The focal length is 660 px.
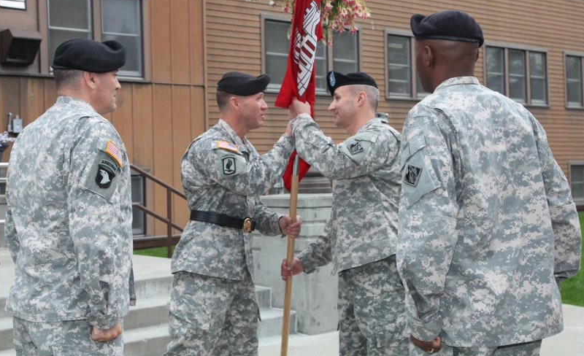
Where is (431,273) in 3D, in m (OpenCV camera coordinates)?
(0.48, 0.33, 2.26)

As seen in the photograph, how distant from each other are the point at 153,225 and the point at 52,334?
9.04 metres

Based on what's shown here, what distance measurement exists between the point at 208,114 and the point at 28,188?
9612mm

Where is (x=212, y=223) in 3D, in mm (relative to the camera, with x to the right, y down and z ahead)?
(-467, 266, 3871)

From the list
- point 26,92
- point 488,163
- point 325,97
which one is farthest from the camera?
point 325,97

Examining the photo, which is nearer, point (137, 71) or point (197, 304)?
point (197, 304)

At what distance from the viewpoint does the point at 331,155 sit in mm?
3617

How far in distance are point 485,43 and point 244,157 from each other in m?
13.7

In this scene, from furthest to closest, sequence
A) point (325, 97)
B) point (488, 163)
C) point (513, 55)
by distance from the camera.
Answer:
point (513, 55) > point (325, 97) > point (488, 163)

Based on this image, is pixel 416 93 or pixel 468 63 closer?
pixel 468 63

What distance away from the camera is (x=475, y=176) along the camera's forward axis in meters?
2.38

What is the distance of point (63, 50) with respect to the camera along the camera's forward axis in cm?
290

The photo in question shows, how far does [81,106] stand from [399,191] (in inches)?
74.8

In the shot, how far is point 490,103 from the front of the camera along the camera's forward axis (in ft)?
8.20

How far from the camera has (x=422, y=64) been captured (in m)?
2.62

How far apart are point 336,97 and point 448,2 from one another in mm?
13094

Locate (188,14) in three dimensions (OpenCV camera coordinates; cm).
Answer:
(-188, -298, 1204)

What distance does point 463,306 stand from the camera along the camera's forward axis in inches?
92.1

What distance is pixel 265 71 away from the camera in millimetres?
13240

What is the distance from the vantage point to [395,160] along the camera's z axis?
151 inches

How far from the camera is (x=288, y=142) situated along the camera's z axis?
3.96 metres

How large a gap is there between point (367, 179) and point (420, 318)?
1.60 meters
